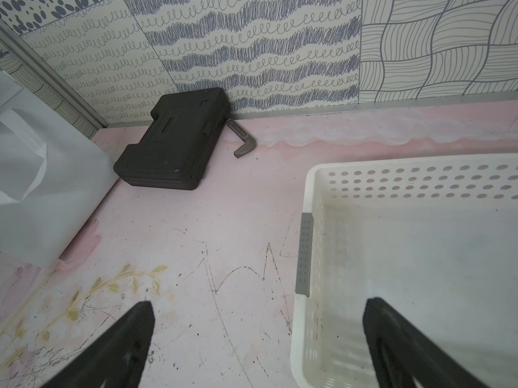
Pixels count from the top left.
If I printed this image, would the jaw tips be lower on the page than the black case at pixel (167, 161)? yes
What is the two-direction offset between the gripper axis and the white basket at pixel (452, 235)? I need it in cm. right: 23.2 centimeters, down: 8.4 centimeters
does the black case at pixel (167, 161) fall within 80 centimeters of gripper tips yes
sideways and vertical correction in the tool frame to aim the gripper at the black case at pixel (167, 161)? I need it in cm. left: 16.9 centimeters, down: 6.5 centimeters
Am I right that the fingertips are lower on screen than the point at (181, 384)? no
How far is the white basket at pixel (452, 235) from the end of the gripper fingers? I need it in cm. 29.0 centimeters
